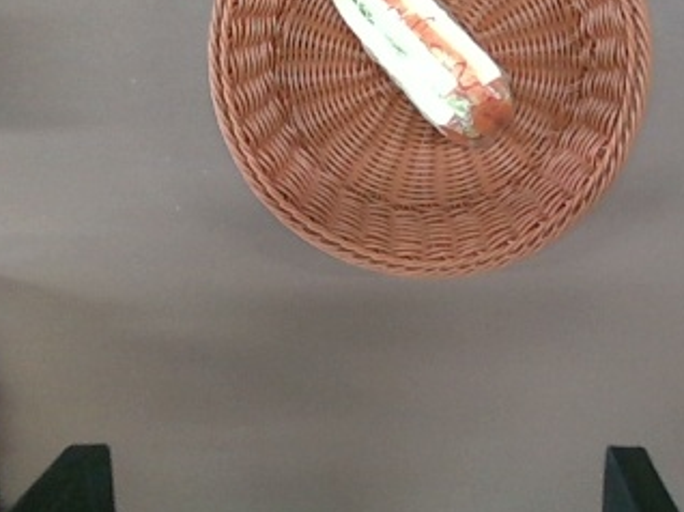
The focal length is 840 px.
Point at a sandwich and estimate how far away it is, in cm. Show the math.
Location: (418, 41)
Endpoints: (390, 75), (451, 18)
Span in pixels = sqrt((451 - 390)^2 + (75 - 18)^2) = 83 px
Real span ≈ 5.0 cm
Depth = focal length * real span / span in pixels = 840 * 5.0 / 83 = 50.6 cm
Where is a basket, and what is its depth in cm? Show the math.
Location: (274, 125)
Endpoints: (209, 53), (650, 53)
Span in pixels = 650 - 209 = 441 px
Real span ≈ 29.1 cm
Depth = focal length * real span / span in pixels = 840 * 29.1 / 441 = 55.4 cm
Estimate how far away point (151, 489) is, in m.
0.684
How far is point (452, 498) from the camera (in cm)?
68.1
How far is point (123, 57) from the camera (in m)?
0.610
